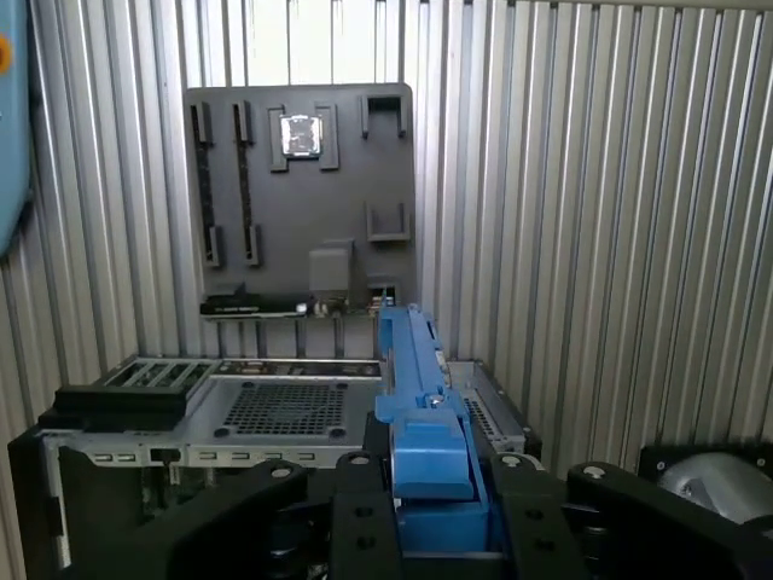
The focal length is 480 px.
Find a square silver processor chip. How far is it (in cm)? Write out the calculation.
Pixel: (302, 129)
Edges: (301, 115), (301, 156)
Apparent span = 156 - 115 = 41 px
Physical span ~ 3.5 cm
Distance from the camera = focal length * physical span / apparent span = 480 * 3.5 / 41 = 41.0 cm
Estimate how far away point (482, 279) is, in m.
0.480
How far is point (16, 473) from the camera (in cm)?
31.5
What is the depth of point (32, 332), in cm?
46.6
